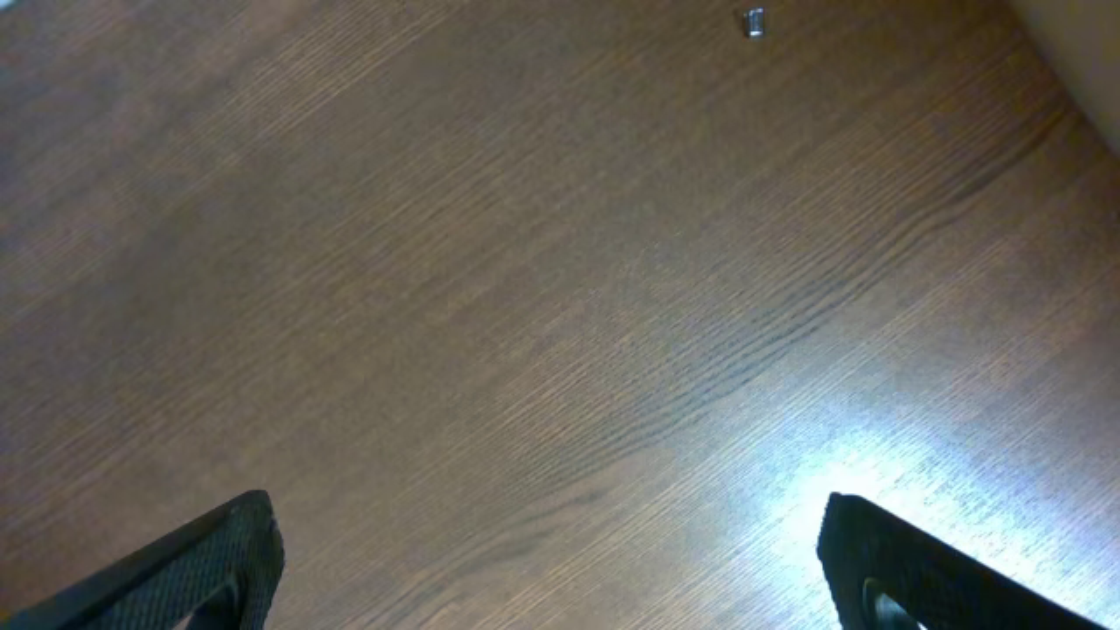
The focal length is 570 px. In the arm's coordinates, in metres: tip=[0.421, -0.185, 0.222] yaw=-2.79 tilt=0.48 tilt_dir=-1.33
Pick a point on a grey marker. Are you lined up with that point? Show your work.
Grey marker: at (756, 34)
Going straight down, the gripper lands at: (534, 393)
Offset right in the picture ≈ 0.132 m
Offset up in the picture ≈ 0.216 m
Picture right, in the arm's axes = (cos(yaw), sin(yaw)) = (cos(-2.79), sin(-2.79)) = (-0.939, -0.344)
Picture up, in the arm's axes = (-sin(yaw), cos(yaw)) = (0.344, -0.939)
Move = offset right × picture right + offset up × picture up = 0.132 × (-0.939, -0.344) + 0.216 × (0.344, -0.939) = (-0.050, -0.248) m
Goal = tip + move = (0.421, -0.185) + (-0.050, -0.248) = (0.371, -0.433) m
Distance to move = √((-0.050)² + (-0.248)²) = 0.253 m
Lined up (within 0.02 m)? 0.253 ≥ 0.02, so no
